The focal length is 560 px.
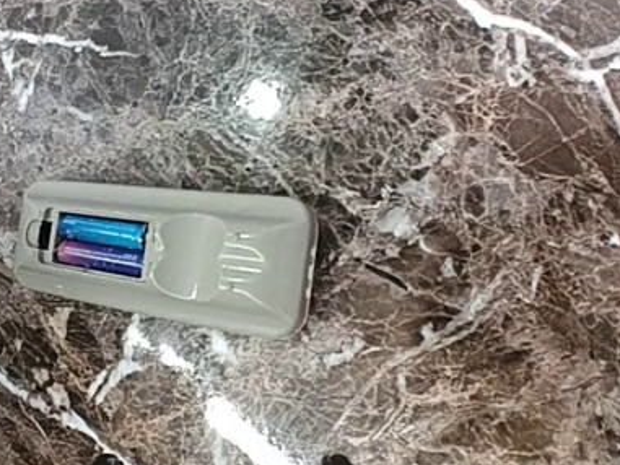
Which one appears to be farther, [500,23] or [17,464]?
[17,464]

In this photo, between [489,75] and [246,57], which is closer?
[489,75]

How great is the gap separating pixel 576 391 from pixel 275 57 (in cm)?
16.7

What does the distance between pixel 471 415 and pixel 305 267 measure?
0.077 meters

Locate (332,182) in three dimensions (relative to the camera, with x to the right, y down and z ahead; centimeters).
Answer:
(0.8, -1.8, 20.3)

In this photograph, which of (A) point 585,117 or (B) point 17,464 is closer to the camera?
(A) point 585,117

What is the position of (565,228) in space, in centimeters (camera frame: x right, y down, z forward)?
(8.8, 0.0, 17.9)

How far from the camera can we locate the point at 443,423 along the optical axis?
0.599 feet

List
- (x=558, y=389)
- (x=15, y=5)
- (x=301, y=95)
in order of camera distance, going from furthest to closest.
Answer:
1. (x=15, y=5)
2. (x=301, y=95)
3. (x=558, y=389)

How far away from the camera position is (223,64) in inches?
8.68

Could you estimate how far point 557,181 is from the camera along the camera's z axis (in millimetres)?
181

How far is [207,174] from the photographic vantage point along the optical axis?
8.54 inches

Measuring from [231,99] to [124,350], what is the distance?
0.368ft

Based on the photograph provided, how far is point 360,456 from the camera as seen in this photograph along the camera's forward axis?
7.43 inches

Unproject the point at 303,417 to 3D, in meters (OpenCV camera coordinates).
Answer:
(-0.001, 0.067, 0.196)

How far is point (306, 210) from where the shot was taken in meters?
0.188

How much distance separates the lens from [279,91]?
0.212m

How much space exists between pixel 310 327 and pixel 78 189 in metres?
0.107

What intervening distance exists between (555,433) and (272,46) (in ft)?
0.589

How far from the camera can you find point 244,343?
205 millimetres

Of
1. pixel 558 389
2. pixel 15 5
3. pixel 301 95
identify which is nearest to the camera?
pixel 558 389

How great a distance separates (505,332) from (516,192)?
1.86 inches

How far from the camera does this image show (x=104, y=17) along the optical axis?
9.53 inches
